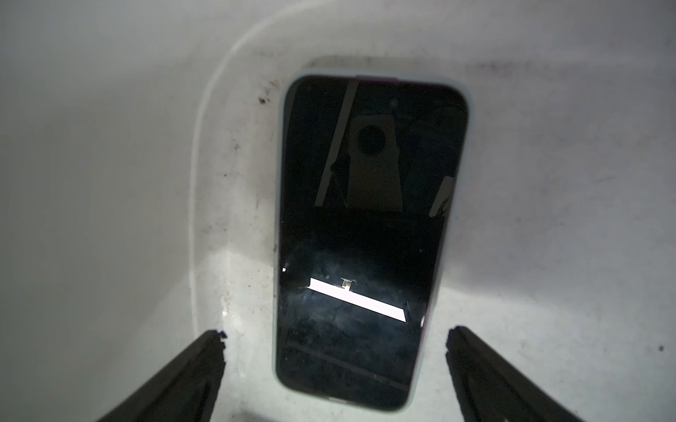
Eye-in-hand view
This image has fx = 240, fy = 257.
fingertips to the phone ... 4.1 cm.
